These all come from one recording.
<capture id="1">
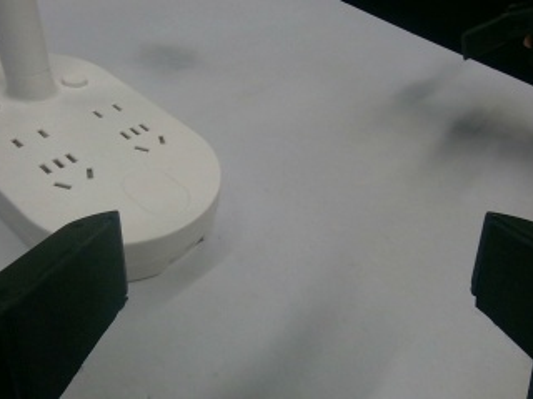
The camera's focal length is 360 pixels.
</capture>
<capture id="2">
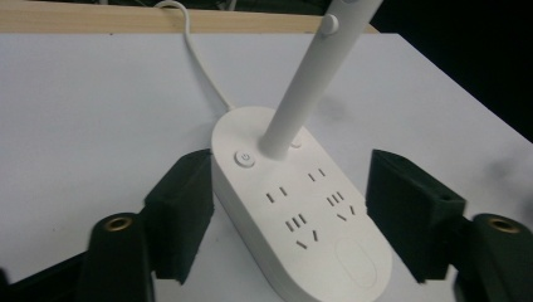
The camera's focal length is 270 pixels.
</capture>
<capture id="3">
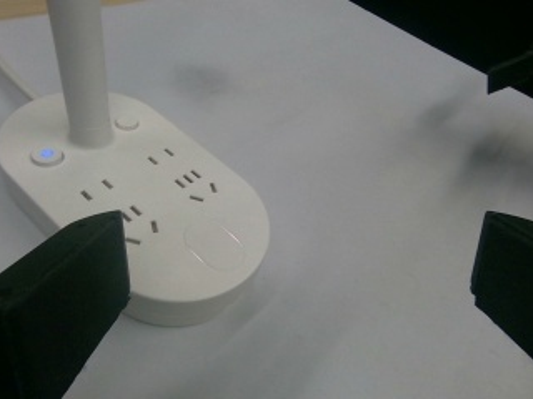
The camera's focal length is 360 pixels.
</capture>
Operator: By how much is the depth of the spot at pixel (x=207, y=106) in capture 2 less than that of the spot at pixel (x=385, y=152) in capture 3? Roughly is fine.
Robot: 6 cm
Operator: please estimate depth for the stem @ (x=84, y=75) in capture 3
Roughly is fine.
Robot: 18 cm
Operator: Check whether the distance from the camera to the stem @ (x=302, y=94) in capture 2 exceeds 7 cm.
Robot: Yes
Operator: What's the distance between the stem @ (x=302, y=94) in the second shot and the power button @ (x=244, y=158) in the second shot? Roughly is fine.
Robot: 7 cm
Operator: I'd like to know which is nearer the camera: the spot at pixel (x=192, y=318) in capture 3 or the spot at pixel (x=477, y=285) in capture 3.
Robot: The spot at pixel (x=477, y=285) in capture 3
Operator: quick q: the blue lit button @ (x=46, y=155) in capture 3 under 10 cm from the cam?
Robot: No
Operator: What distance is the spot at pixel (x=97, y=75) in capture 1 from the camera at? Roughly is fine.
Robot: 23 cm
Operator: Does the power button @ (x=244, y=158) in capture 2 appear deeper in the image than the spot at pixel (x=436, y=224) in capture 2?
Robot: Yes
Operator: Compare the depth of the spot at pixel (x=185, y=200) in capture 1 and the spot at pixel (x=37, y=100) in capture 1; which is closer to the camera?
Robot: The spot at pixel (x=185, y=200) in capture 1
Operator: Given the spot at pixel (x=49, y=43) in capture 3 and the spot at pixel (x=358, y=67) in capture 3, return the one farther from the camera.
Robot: The spot at pixel (x=358, y=67) in capture 3
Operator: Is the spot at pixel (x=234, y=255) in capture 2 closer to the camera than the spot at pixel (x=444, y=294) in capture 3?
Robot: Yes
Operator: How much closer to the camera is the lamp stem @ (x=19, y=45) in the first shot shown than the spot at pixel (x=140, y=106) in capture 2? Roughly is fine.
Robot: 7 cm
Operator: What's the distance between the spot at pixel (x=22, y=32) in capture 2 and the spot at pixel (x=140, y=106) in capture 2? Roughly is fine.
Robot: 16 cm
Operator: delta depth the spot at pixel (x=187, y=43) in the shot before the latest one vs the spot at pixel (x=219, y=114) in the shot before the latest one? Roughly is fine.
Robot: 5 cm
